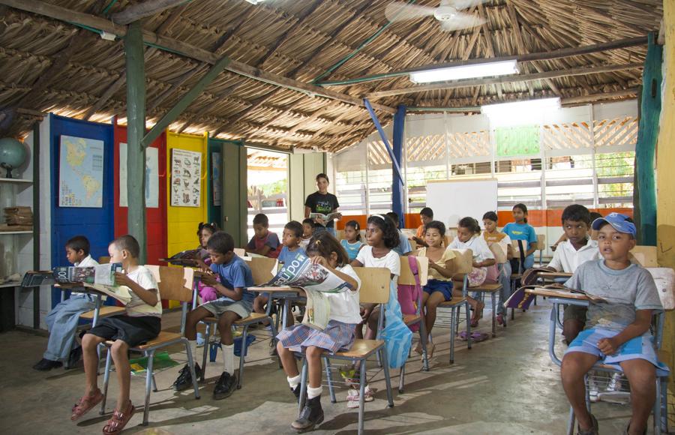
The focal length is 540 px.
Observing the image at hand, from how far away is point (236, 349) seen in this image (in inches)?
189

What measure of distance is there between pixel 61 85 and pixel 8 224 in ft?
5.58

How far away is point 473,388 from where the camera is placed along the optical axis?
3982 mm

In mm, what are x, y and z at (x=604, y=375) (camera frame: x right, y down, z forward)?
(2059, 1216, 4145)

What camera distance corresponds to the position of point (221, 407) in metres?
3.72

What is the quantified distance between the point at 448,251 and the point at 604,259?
2.04 m

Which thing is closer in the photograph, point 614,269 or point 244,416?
point 614,269

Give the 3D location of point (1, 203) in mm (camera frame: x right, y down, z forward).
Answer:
(-3977, -164, 6379)

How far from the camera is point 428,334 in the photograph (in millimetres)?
5027

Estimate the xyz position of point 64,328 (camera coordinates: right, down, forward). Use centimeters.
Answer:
(-241, 99, 477)

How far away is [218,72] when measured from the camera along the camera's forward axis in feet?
21.8

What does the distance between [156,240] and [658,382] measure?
632 cm

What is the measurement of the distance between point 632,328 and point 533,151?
355 inches

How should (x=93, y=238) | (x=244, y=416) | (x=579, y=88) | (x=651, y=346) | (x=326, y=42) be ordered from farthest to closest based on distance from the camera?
(x=579, y=88) > (x=326, y=42) > (x=93, y=238) > (x=244, y=416) > (x=651, y=346)

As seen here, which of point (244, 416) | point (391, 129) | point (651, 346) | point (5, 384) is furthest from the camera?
point (391, 129)

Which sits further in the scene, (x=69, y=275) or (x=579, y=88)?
(x=579, y=88)

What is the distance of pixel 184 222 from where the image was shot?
7.98 metres

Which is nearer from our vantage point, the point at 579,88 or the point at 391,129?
the point at 579,88

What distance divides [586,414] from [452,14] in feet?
15.2

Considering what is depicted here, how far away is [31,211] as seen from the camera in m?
6.26

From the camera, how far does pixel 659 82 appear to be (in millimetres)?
6457

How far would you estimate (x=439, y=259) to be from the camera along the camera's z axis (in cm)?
518

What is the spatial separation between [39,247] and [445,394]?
4.99 meters
